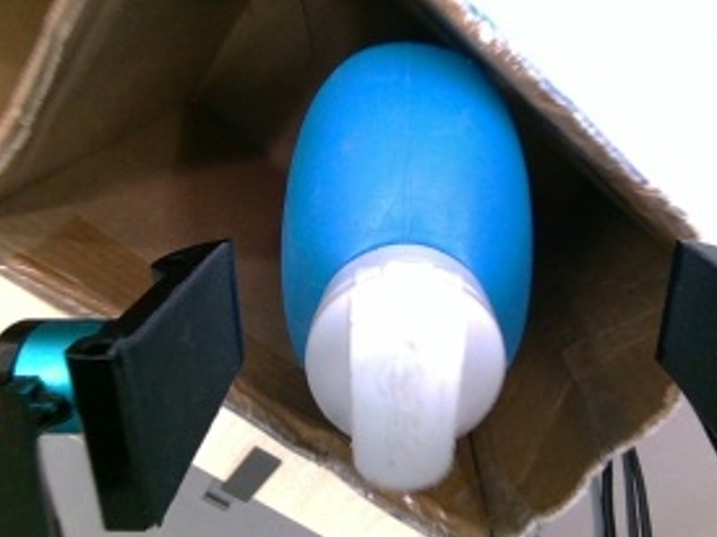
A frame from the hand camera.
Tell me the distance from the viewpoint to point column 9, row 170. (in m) Roughly 0.130 meters.
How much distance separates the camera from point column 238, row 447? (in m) Somewhere near 0.379 meters.
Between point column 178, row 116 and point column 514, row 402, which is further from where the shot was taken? That's point column 178, row 116.
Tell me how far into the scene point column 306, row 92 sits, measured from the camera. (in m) Around 0.280 meters.
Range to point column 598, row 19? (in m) The depth is 0.241 meters.
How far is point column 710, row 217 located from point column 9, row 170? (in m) It's about 0.293 meters.
